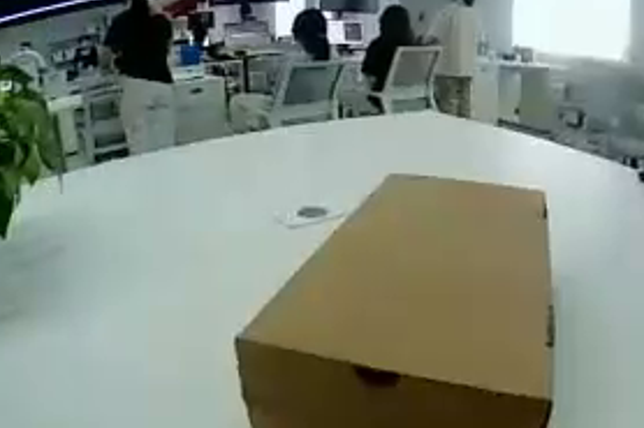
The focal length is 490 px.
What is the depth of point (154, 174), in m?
0.851
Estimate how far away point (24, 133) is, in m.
0.448
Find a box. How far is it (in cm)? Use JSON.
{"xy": [397, 357], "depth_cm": 22.6}
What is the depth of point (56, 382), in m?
0.340
